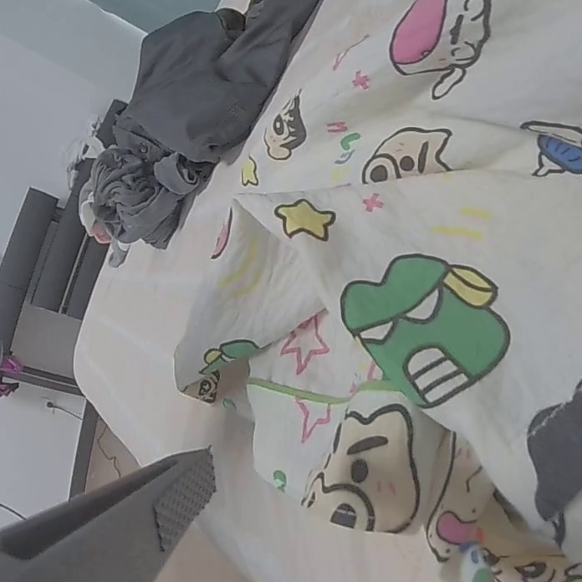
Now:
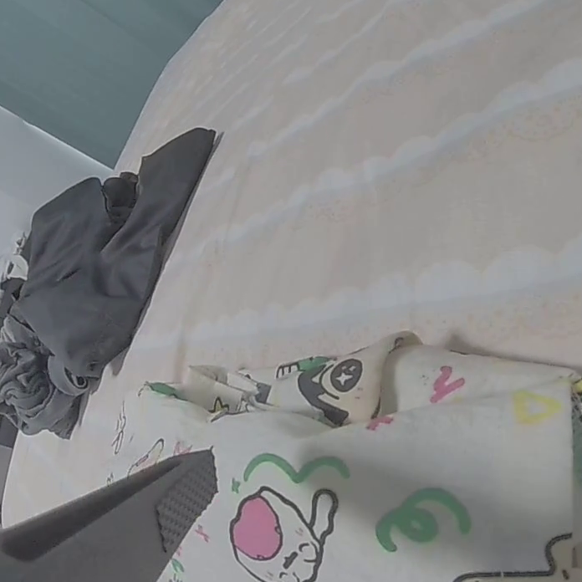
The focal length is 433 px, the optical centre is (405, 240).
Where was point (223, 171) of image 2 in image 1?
out of view
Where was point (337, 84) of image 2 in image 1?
out of view
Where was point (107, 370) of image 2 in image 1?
[222, 160]
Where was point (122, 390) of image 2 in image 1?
[242, 168]
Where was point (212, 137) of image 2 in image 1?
out of view
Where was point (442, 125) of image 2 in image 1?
out of view
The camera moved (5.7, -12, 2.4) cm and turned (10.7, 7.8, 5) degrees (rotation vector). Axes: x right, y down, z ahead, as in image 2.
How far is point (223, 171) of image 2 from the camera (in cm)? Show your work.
In image 1: out of view, so can't triangulate
Depth ~ 39.4 cm
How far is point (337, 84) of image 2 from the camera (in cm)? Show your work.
In image 1: out of view, so can't triangulate
Depth ~ 30.7 cm
